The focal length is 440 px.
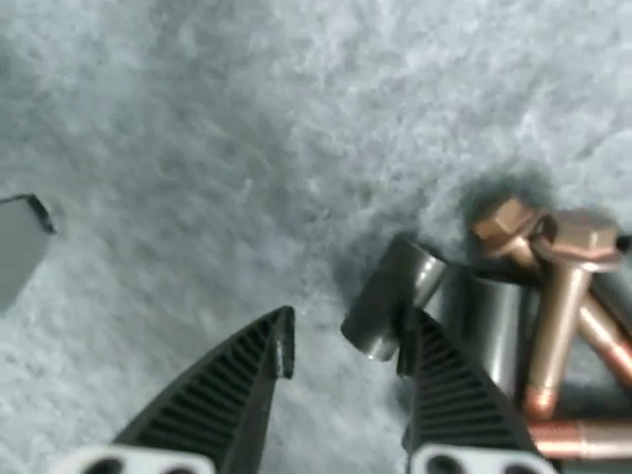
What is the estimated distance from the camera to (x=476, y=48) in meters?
0.127

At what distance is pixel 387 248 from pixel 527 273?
40 millimetres

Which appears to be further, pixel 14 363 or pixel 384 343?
pixel 14 363

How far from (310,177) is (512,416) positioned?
86mm

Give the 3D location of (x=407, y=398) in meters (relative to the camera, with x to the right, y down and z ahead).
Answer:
(0.024, 0.050, 0.140)

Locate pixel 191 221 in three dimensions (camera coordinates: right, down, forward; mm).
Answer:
(-46, -5, 149)

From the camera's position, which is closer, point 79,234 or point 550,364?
point 550,364

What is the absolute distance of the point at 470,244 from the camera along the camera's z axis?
0.132 m

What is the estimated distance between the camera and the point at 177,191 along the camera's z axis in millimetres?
149

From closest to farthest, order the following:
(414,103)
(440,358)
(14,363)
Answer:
1. (440,358)
2. (414,103)
3. (14,363)

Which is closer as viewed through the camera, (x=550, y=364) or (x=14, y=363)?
(x=550, y=364)

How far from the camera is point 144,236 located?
0.502ft

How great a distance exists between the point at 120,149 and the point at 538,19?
13.5 cm

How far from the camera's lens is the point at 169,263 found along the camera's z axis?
15.2 centimetres

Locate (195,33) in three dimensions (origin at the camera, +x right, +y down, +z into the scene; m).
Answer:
(-0.043, -0.065, 0.143)

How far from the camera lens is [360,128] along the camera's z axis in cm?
13.5

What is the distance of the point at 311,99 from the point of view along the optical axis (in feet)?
0.450

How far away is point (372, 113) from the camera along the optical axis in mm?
134

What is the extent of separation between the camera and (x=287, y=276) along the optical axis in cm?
14.4

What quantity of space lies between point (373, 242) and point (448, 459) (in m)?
0.073

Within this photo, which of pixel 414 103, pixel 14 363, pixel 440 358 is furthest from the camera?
pixel 14 363

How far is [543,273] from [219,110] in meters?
0.109
